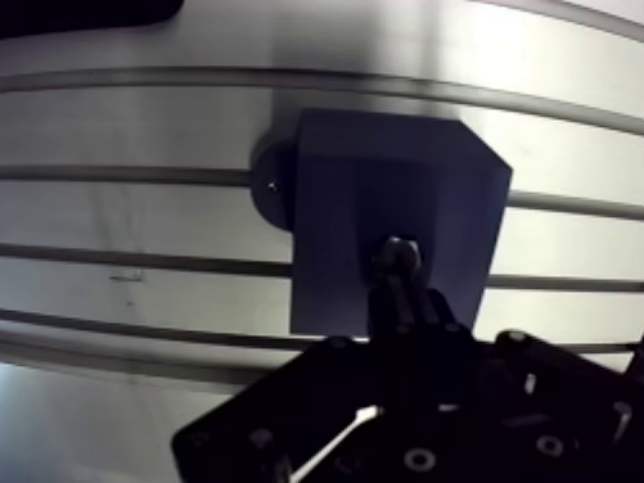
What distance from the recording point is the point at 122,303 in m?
0.269

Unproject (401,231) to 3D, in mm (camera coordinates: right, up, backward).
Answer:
(28, 3, -171)

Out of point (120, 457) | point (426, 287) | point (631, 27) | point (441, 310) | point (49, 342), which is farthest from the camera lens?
point (120, 457)

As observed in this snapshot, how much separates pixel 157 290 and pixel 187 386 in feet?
0.215

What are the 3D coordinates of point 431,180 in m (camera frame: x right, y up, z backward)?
(0.037, 0.021, -0.164)

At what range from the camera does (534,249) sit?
0.255m

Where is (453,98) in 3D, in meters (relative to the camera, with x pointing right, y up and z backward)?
(0.063, 0.068, -0.223)

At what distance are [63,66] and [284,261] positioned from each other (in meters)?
0.155

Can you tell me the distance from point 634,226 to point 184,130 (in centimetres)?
25.4

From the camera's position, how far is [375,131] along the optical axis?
18.9 centimetres

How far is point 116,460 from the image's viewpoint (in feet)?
1.056

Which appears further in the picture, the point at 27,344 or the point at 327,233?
the point at 27,344

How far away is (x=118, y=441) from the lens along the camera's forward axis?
1.021 feet

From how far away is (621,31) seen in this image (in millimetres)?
204

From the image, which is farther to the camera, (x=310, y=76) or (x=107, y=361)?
(x=107, y=361)

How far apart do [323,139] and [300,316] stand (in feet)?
0.219

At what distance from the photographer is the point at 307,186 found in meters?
0.163

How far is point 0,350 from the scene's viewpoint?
0.283 meters

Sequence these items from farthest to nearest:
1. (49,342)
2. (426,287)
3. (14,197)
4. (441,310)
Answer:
(49,342)
(14,197)
(426,287)
(441,310)

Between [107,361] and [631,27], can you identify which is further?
[107,361]

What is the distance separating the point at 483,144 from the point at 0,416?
14.89 inches

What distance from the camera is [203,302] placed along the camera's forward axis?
0.883ft

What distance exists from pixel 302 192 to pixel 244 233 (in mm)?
93
